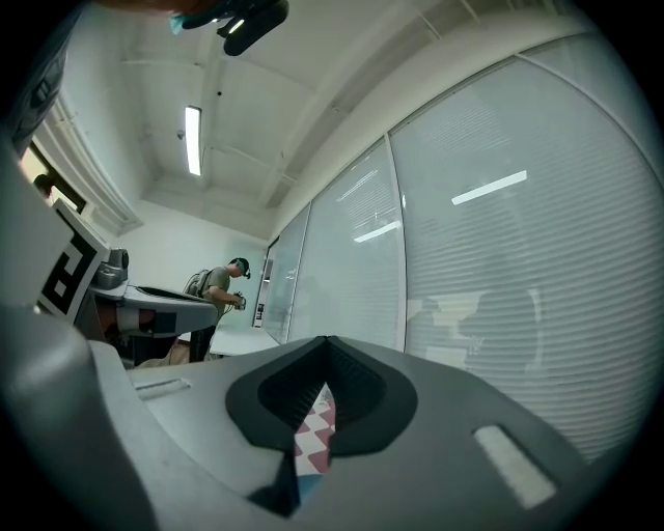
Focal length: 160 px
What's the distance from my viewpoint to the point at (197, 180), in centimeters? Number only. 241.9
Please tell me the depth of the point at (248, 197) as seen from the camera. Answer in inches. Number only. 125.7
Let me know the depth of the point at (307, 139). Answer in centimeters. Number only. 200.9
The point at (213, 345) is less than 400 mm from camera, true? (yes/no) no
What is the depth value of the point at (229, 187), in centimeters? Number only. 285.8
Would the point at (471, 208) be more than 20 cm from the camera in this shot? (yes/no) yes
